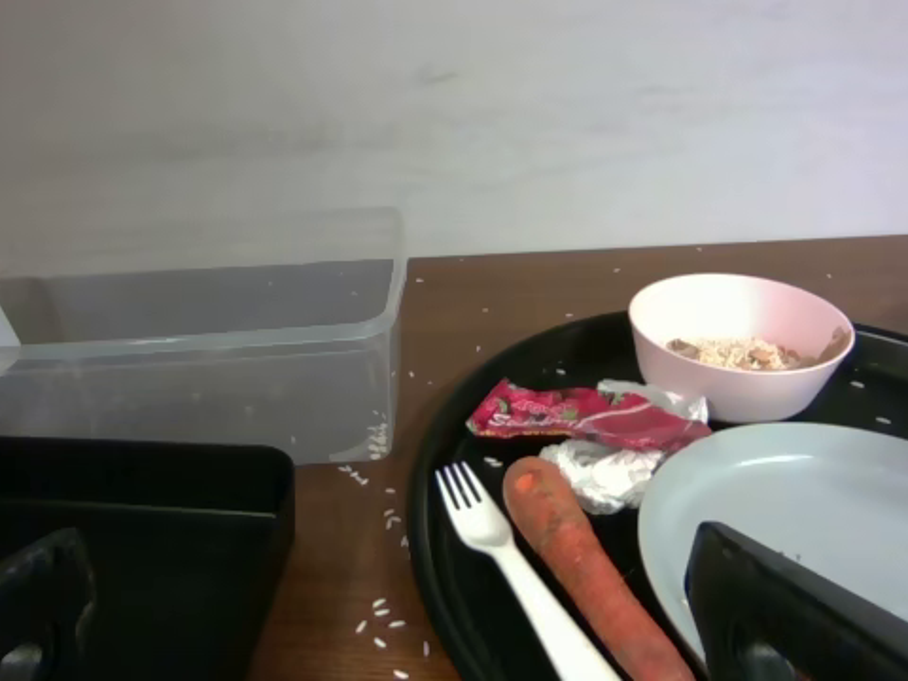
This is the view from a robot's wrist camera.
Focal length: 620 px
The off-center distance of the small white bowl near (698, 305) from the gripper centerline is 0.21 metres right.
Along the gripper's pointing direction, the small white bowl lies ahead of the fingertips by 0.31 metres.
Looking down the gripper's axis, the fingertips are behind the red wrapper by 0.22 metres.
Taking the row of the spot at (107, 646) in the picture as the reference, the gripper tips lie above it.
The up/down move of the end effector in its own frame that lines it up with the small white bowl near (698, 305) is 0.09 metres down.
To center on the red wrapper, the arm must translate right.
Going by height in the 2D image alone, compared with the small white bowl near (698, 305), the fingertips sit lower.
